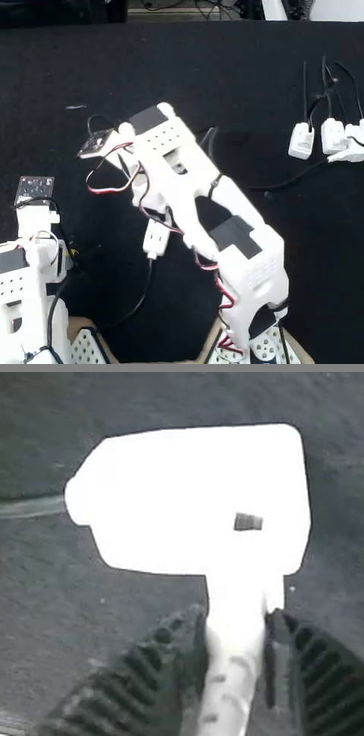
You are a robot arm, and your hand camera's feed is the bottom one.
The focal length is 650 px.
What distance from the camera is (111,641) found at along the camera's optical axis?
0.209m

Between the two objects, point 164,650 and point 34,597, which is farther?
point 34,597

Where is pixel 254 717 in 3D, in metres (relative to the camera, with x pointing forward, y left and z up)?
(0.214, -0.024, -0.054)

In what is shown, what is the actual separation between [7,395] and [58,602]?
2.64 inches

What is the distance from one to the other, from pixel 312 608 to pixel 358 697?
0.241 feet

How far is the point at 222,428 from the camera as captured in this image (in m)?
0.147

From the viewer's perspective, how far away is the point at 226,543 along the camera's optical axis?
135mm

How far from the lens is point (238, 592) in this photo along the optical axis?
0.135m

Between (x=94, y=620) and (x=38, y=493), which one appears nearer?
(x=38, y=493)

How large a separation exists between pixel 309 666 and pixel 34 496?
0.314 ft

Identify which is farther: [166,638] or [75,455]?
[75,455]

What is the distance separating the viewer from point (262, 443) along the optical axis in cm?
13.8

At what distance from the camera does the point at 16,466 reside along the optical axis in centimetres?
17.4

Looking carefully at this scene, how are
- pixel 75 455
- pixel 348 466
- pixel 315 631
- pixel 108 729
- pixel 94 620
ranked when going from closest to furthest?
pixel 108 729 → pixel 315 631 → pixel 348 466 → pixel 75 455 → pixel 94 620

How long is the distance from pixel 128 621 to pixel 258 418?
3.22 inches

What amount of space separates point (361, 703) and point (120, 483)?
7.1 cm

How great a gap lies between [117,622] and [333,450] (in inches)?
3.56

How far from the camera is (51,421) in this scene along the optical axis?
162 mm

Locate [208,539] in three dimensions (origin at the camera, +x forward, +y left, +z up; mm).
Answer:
(138, -5, 3)

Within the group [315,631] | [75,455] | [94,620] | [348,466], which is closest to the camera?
[315,631]

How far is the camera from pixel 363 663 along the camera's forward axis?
0.366 feet

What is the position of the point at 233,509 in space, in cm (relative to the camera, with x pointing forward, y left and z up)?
(13.6, -1.1, 0.9)

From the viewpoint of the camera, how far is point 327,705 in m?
0.103
